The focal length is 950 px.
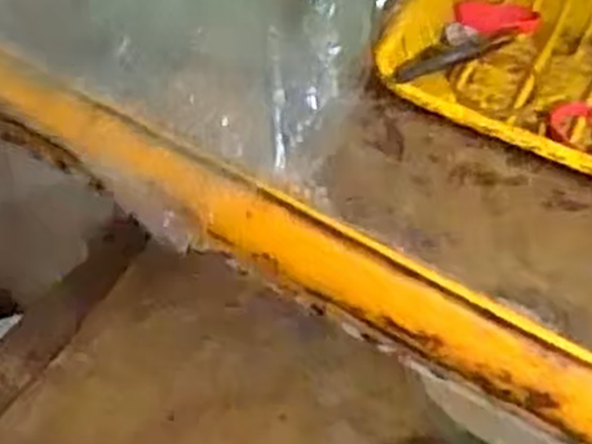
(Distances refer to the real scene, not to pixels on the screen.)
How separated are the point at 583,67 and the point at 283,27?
14.3 centimetres

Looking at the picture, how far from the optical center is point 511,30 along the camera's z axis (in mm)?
436

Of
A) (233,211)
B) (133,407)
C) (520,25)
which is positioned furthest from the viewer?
(133,407)

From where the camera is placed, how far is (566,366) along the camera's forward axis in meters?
0.336

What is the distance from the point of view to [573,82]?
42.4 centimetres

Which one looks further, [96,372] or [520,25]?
[96,372]

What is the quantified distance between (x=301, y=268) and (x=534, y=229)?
0.307ft

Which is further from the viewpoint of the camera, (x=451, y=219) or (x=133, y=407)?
(x=133, y=407)

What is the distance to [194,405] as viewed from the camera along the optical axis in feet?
2.428

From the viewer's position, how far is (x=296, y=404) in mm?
741

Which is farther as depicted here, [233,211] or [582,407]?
[233,211]

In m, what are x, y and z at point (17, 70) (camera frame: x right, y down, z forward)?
(-0.119, -0.065, 0.398)

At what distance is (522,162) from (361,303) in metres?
0.098

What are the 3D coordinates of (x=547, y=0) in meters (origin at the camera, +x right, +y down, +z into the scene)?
(0.118, -0.104, 0.443)

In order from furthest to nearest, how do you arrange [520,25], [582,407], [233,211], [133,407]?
[133,407] > [520,25] > [233,211] > [582,407]

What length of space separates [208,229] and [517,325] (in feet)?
0.401

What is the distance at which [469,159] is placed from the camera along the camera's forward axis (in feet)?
1.303

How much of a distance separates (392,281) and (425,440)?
1.317 ft

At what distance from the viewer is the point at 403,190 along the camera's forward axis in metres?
0.383

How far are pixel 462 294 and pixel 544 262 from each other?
38 millimetres

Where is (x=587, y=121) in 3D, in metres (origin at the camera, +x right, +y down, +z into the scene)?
(0.124, -0.043, 0.405)

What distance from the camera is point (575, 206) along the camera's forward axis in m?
0.386

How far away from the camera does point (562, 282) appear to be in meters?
0.359
